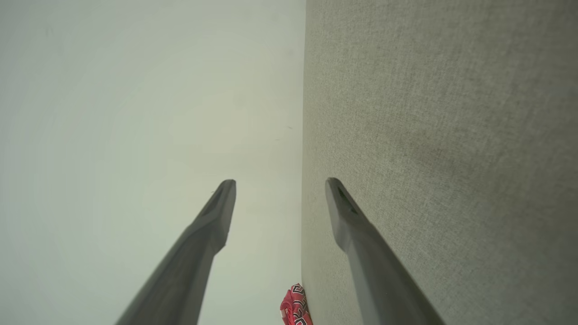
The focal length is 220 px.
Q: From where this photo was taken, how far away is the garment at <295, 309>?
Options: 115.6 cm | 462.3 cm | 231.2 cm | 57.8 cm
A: 57.8 cm
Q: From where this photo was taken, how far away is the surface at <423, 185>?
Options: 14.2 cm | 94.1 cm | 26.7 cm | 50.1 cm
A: 14.2 cm
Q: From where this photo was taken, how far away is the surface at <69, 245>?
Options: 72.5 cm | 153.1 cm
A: 72.5 cm
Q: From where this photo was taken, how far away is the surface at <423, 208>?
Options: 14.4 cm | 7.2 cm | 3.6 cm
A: 14.4 cm
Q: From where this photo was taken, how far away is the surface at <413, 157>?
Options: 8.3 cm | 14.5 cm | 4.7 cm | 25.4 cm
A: 14.5 cm
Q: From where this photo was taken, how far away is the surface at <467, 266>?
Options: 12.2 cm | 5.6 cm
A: 12.2 cm
